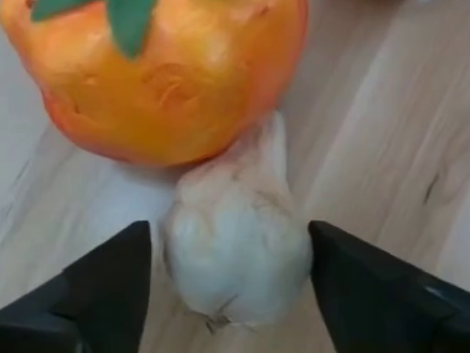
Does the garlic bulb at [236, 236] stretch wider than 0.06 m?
Nope.

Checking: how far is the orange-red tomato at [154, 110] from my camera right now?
0.086 m.

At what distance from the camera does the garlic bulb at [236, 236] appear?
0.097 m.

